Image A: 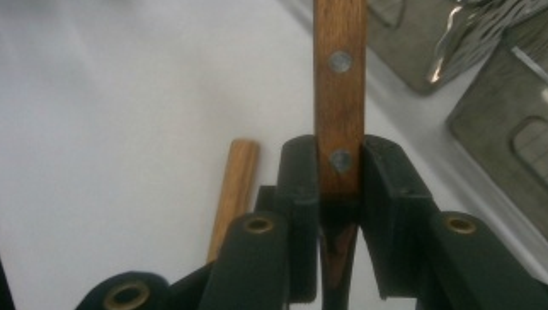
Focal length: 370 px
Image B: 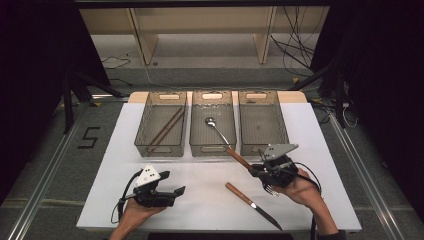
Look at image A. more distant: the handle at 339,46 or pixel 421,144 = Pixel 421,144
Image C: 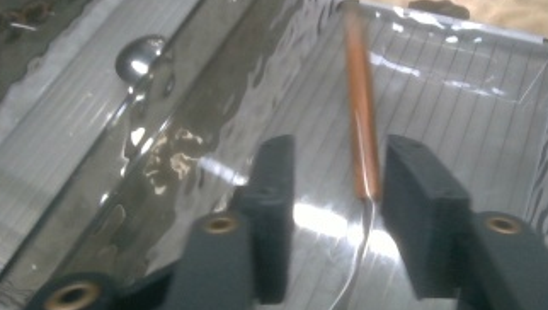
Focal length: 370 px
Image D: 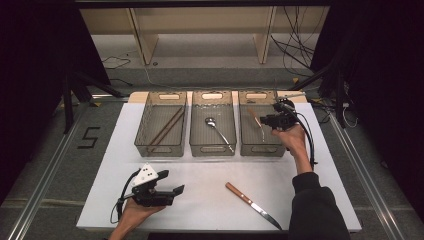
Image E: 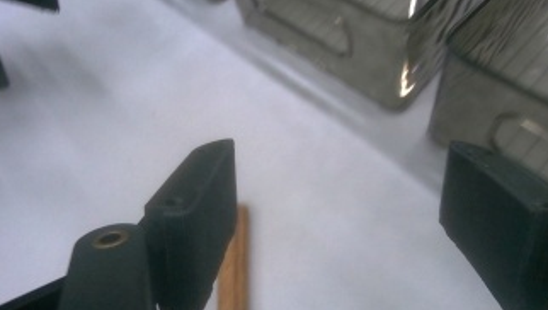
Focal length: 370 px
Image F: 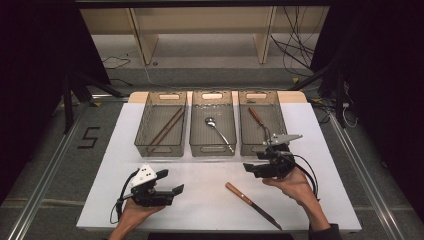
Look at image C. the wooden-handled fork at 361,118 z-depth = 0.215 m
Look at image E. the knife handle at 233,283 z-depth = 0.192 m
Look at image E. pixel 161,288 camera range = 0.072 m
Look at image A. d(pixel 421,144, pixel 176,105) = 0.152 m
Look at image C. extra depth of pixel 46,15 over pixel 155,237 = 0.107 m
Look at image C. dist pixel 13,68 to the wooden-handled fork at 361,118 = 0.241 m
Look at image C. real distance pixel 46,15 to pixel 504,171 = 0.322 m
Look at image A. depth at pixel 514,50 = 0.148 m
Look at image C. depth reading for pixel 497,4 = 0.210 m
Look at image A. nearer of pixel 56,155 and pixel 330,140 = Pixel 330,140
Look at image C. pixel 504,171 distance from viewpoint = 0.191 m
